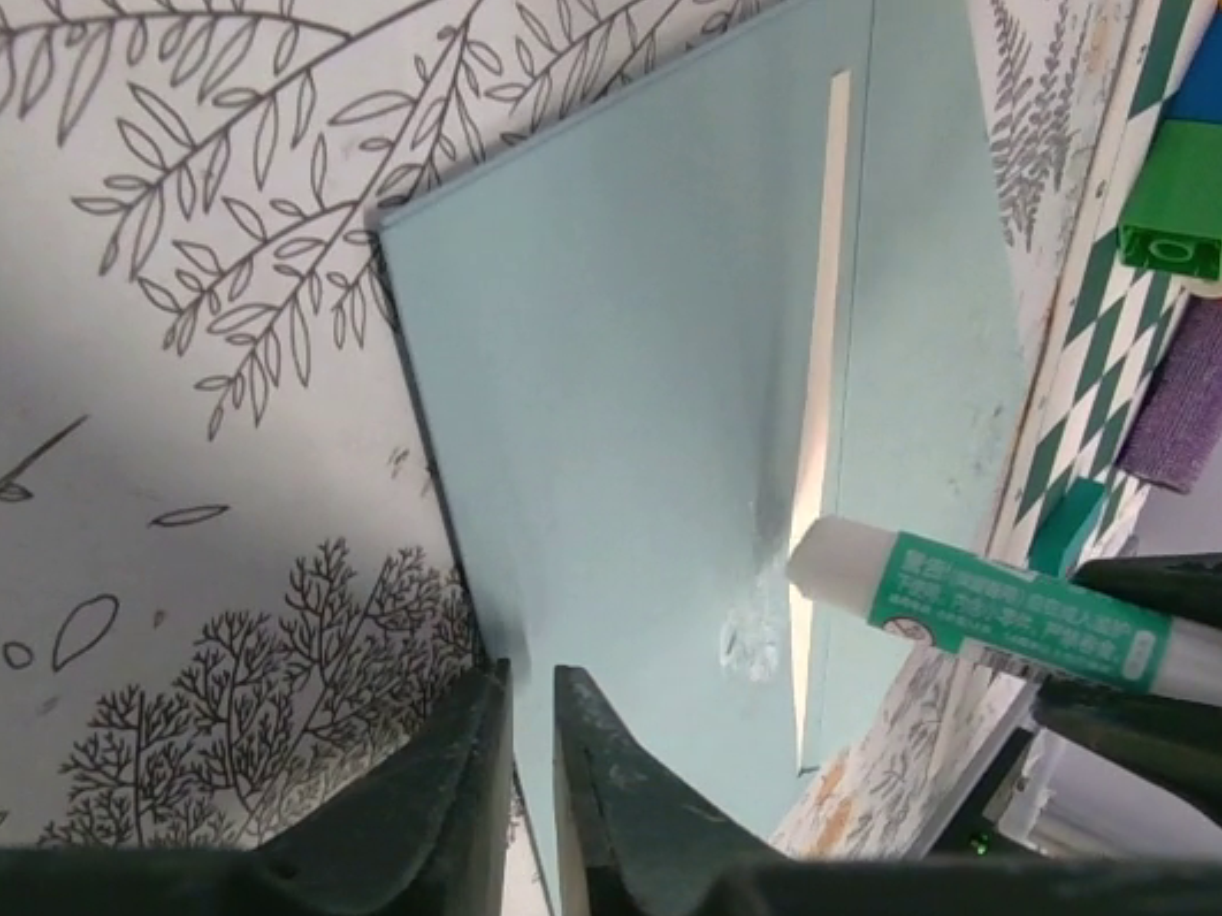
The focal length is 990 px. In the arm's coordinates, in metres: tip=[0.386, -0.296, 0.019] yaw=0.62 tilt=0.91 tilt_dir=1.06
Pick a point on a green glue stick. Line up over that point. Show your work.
Green glue stick: pixel (1022, 622)
Spot straight below the gripper: (503, 673)
Error right in the picture ~ 0.076 m
Error up in the picture ~ -0.005 m (measured in the arm's xy plane; from this camera angle, the point appears above the landing spot)
Picture right, in the arm's axes = (cos(yaw), sin(yaw)) = (cos(0.62), sin(0.62)) = (0.814, 0.581)
Picture up, in the arm's axes = (-sin(yaw), cos(yaw)) = (-0.581, 0.814)
Move = error right * picture right + error up * picture up = 0.076 * (0.814, 0.581) + (-0.005) * (-0.581, 0.814) = (0.065, 0.040) m
New position = tip + move = (0.386, -0.296) + (0.065, 0.040) = (0.451, -0.256) m
Length of the move = sqrt(0.065**2 + 0.040**2) = 0.076 m
Lined up before moving (within 0.02 m)? 0.076 >= 0.02, so no
